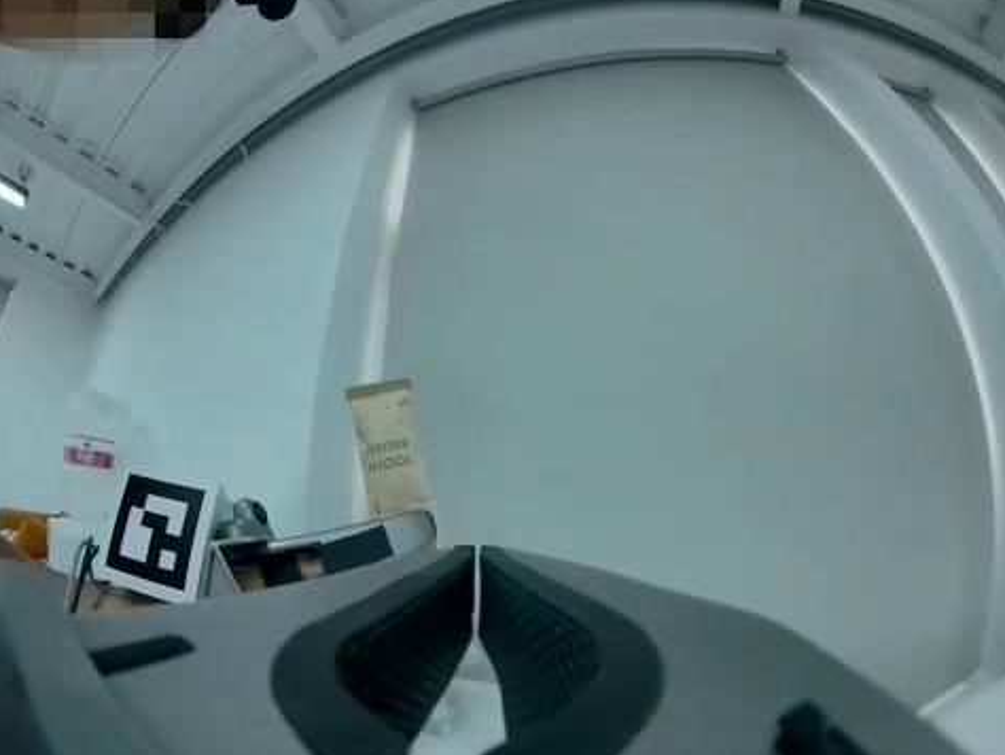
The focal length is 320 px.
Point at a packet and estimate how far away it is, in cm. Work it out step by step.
Position in the image: (389, 450)
Endpoints: (359, 456), (415, 446)
Size in pixels = √((415 − 359)² + (456 − 446)²) = 57 px
Real size ≈ 4.0 cm
Distance from the camera = focal length × real size / size in pixels = 320 × 4.0 / 57 = 22.5 cm
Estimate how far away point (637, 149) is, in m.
0.67
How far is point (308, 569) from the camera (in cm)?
14.7
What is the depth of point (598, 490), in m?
0.52
